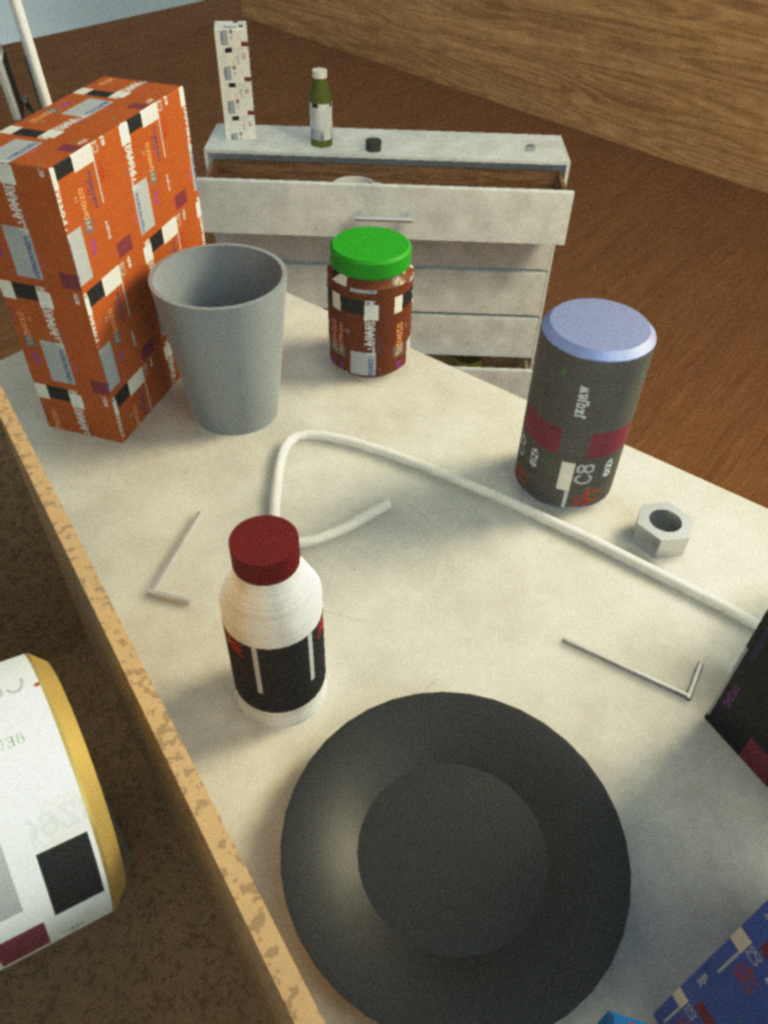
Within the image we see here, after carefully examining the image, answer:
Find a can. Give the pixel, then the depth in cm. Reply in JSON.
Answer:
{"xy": [582, 400], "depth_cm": 45.3}

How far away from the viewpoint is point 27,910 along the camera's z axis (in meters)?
0.18

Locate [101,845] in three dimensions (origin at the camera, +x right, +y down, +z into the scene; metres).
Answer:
(-0.068, 0.080, 0.188)

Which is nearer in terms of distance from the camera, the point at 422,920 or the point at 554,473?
the point at 422,920

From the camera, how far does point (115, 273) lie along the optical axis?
500 millimetres

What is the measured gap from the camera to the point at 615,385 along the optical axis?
1.459ft

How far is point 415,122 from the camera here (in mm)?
3566

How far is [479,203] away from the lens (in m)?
1.58

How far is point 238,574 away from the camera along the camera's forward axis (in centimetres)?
33.4

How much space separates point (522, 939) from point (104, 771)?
206 mm

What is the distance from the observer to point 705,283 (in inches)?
100.15

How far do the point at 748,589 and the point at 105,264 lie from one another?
44.3 cm

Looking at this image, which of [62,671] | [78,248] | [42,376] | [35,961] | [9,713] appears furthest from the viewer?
[42,376]

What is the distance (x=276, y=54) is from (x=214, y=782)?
4748mm

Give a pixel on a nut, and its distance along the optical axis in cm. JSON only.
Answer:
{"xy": [666, 522], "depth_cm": 50.1}

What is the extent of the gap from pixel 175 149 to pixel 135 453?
0.21m

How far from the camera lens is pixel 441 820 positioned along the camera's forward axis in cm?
36.2

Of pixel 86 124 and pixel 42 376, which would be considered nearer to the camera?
pixel 86 124

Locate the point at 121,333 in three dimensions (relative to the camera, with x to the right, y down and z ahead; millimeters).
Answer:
(-175, -119, 522)
